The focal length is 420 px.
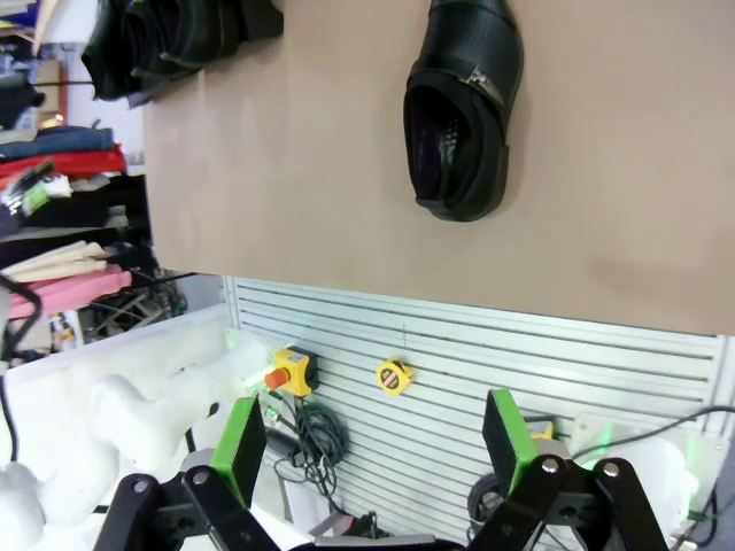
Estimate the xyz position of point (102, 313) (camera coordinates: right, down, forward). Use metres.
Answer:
(-2.224, 0.268, 3.006)

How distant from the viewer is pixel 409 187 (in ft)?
1.521

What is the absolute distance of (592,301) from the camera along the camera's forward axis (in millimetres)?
367

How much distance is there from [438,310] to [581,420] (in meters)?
0.276

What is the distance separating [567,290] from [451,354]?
0.287 metres

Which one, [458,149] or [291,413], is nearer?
[458,149]

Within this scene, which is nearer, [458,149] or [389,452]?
[458,149]

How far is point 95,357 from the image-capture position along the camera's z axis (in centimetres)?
150.5

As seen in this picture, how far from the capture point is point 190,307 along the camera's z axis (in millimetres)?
2809

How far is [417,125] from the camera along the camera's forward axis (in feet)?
1.126

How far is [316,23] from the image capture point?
48.3 cm

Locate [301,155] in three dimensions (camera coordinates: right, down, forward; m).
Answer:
(-0.092, -0.175, 0.554)

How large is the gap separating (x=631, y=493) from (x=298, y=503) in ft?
3.825

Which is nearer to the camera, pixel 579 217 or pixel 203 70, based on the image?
pixel 579 217

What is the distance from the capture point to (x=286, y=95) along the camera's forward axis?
1.786 ft

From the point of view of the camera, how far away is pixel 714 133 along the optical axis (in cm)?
25.6

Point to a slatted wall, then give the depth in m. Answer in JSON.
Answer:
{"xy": [459, 346], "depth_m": 0.629}

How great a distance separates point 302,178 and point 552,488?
532 millimetres
